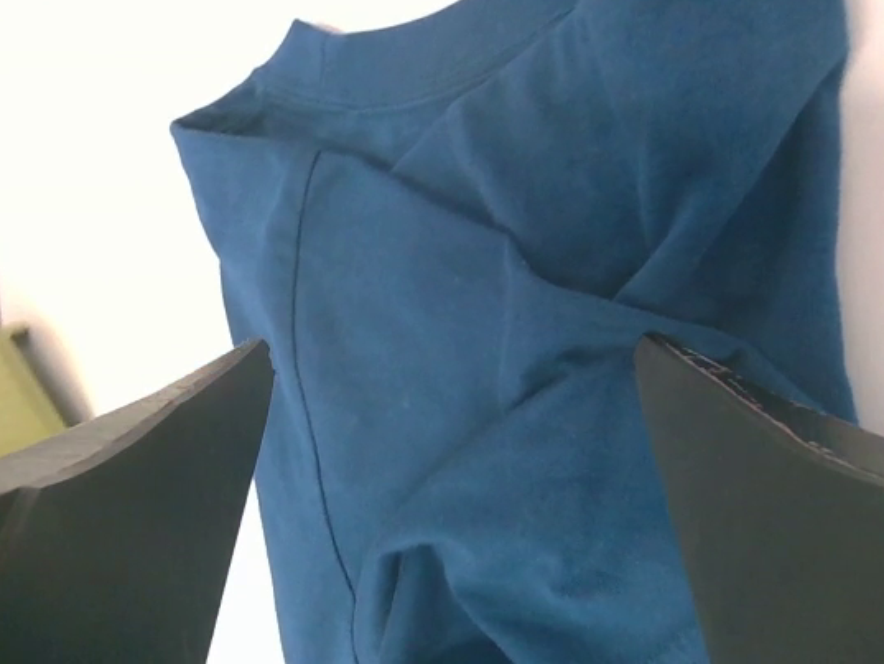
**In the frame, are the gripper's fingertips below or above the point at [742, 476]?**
In the frame, the gripper's fingertips are above the point at [742, 476].

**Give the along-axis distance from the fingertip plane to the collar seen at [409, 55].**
Looks like 10.6 cm.

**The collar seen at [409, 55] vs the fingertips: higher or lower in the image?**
The collar seen at [409, 55] is higher in the image.

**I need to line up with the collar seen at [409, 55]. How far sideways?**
1.5 cm left or so.

